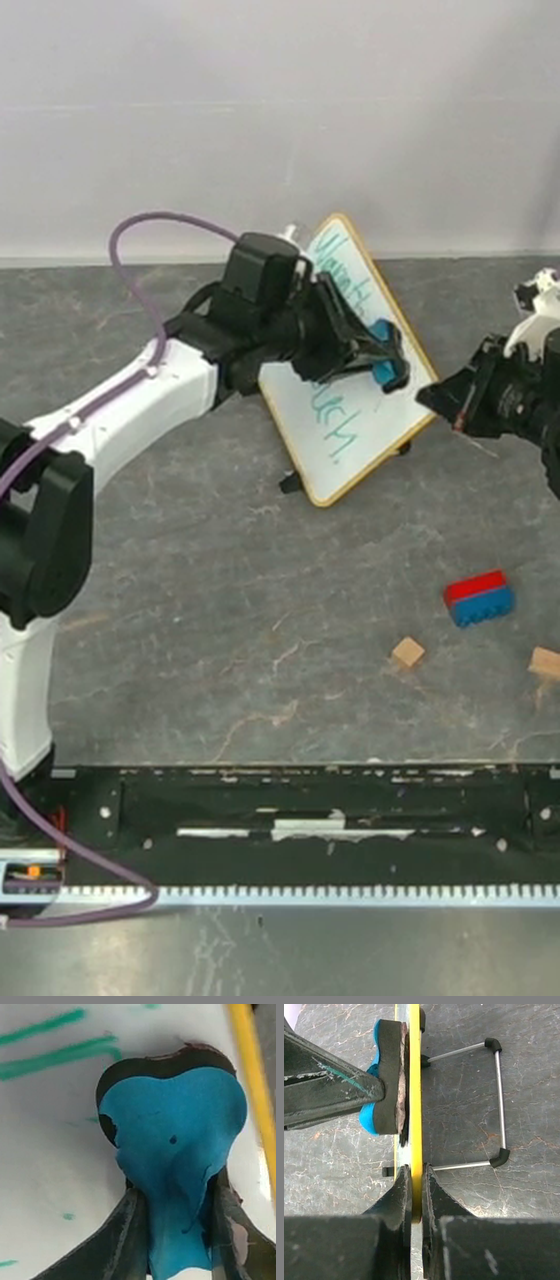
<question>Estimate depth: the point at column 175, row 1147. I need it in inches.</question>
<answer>5.1 inches.</answer>
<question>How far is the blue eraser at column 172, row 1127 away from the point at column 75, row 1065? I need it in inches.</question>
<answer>1.4 inches.</answer>
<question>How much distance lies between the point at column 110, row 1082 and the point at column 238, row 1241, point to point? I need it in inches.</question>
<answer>2.1 inches.</answer>
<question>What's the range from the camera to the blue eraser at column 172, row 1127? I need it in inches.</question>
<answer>5.0 inches.</answer>
